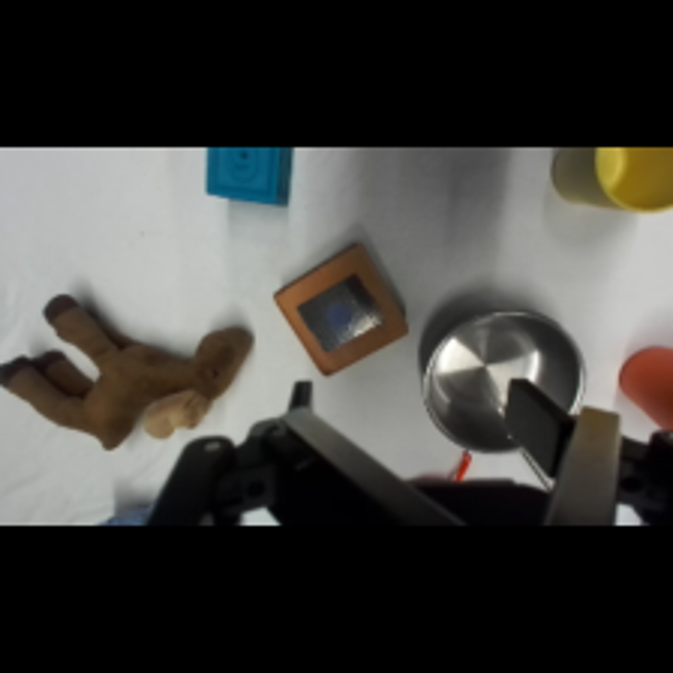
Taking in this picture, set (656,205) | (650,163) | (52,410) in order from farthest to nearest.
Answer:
1. (52,410)
2. (650,163)
3. (656,205)

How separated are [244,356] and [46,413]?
193 millimetres

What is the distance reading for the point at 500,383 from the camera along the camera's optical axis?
13.86 inches

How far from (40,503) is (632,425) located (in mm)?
660

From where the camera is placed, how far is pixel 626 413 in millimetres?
358

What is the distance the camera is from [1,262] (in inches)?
14.16

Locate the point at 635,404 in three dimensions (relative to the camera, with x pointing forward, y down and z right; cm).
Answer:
(35.5, 6.2, 29.1)

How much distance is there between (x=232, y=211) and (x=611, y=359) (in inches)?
15.05

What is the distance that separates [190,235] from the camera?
13.45 inches

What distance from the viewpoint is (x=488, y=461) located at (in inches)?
15.09

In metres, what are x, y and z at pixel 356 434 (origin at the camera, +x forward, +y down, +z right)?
(0.383, 0.098, 0.019)

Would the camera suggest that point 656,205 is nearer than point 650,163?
Yes

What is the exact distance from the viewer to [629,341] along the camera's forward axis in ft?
1.12

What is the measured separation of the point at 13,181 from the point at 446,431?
0.46 meters

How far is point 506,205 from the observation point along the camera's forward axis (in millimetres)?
318

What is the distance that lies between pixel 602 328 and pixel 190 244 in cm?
39.4

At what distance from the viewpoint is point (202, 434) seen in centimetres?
39.4

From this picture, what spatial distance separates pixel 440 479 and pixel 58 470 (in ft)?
1.42

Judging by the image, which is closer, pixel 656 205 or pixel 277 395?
pixel 656 205

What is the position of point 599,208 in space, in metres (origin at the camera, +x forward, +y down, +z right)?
(0.314, -0.115, 0.226)

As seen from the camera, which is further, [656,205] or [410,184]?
[410,184]

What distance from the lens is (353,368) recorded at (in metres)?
0.36

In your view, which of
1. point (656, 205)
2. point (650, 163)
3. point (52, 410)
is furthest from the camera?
point (52, 410)
